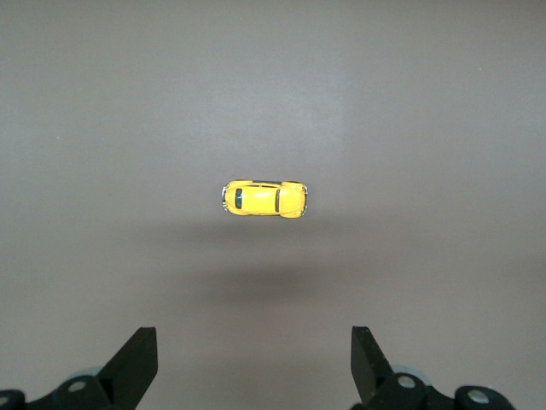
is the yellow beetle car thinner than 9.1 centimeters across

yes

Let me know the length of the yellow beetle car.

11.0 centimeters end to end.

